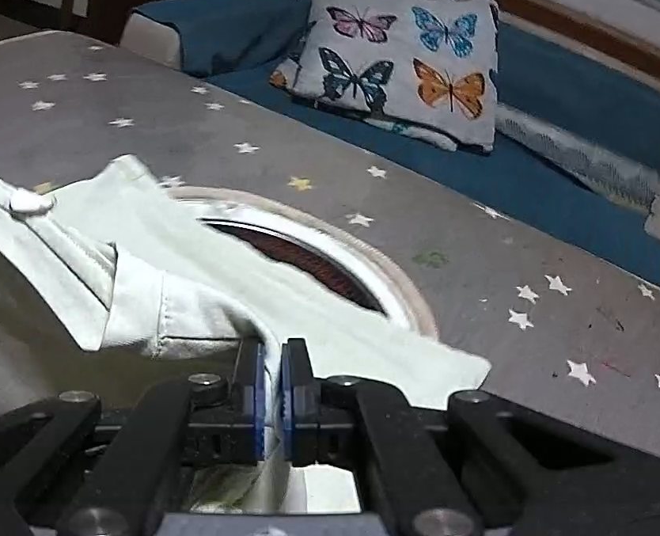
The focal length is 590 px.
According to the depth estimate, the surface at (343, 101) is 64.1 in from the camera.
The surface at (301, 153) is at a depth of 25.9 in.
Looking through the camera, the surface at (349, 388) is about 4.2 in away.
